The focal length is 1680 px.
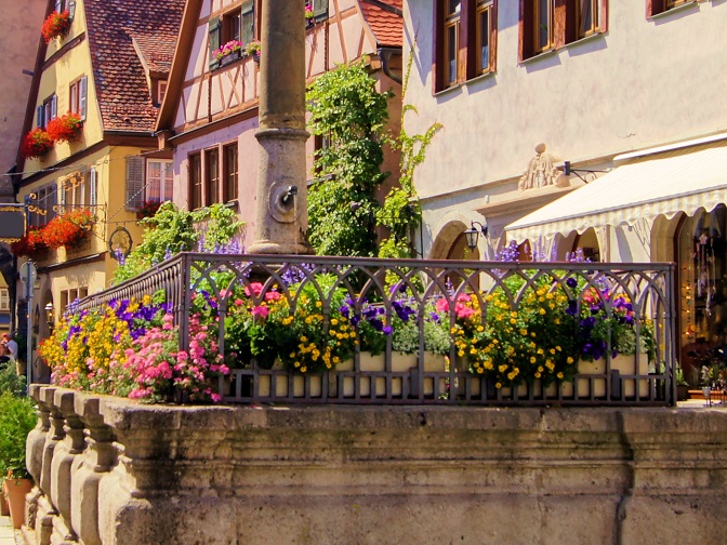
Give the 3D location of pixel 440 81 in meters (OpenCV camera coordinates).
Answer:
(1.05, -2.60, 22.95)

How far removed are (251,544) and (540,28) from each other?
573 inches

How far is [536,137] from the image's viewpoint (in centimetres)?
1991

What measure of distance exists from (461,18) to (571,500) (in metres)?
15.9

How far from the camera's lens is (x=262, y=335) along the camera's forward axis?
6.64 m

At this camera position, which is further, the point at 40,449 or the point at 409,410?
the point at 40,449

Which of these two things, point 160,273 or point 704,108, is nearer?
point 160,273

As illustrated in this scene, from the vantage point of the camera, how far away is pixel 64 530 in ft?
29.9

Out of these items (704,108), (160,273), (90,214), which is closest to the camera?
(160,273)

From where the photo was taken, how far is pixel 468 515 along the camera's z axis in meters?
6.66

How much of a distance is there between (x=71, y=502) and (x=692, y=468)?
9.62 ft

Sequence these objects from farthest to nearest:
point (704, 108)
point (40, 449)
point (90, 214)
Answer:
point (90, 214) > point (704, 108) > point (40, 449)

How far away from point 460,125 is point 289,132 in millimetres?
12738

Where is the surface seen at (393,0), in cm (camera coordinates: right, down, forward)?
(46, -416, 2563)

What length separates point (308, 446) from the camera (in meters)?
6.46

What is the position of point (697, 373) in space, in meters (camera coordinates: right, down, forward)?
(3.18, 0.96, 16.45)

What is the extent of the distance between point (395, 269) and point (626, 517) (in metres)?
1.34

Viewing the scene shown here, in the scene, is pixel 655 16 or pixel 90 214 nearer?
pixel 655 16

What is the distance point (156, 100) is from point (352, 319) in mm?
32866

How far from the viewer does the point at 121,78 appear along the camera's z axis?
40.2 meters

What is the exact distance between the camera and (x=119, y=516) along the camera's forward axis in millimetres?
6195

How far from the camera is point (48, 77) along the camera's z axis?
46.2 meters

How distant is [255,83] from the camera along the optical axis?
31.4 m
